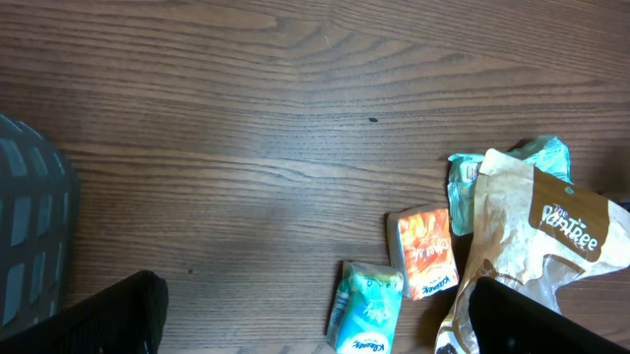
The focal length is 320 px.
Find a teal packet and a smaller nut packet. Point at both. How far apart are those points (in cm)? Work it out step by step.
Teal packet: pixel (368, 299), depth ≈ 25.9 cm
Smaller nut packet: pixel (418, 235), depth ≈ 27.7 cm
Gap across the image ≈ 6.7 cm
Depth gap = 27.7 - 25.9 = 1.8 cm
Distance = √(gap across the image² + depth gap²) = √(6.7² + 1.8²) = 6.9 cm
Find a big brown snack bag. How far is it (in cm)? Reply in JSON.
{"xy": [552, 239], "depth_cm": 25.7}
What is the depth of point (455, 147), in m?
0.315
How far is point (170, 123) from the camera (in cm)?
25.4
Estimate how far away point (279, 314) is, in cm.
27.6
